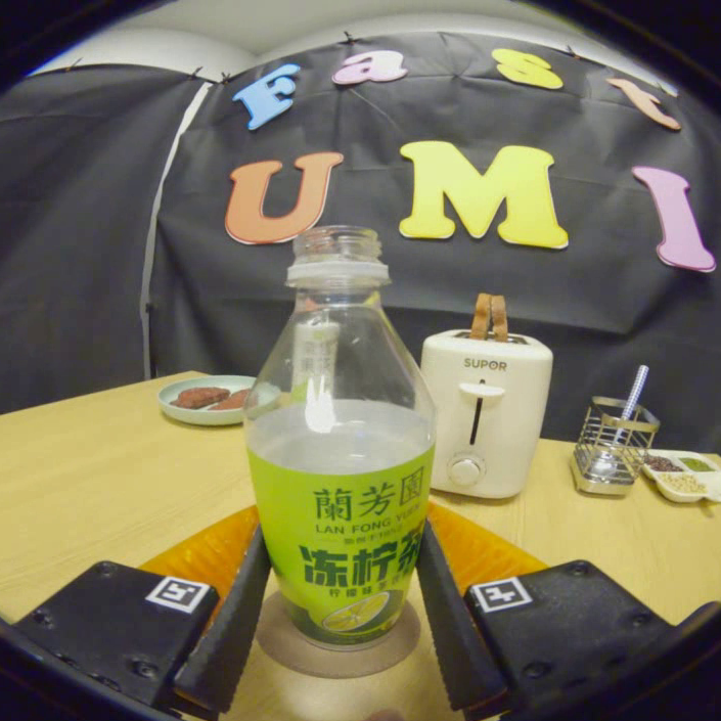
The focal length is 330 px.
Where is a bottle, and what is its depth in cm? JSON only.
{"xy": [335, 407], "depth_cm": 9.2}
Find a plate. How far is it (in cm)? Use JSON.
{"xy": [204, 417], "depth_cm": 45.8}
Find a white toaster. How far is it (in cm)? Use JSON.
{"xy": [486, 374], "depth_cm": 27.3}
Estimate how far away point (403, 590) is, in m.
0.109
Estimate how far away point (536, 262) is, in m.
0.477
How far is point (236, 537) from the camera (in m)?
0.106
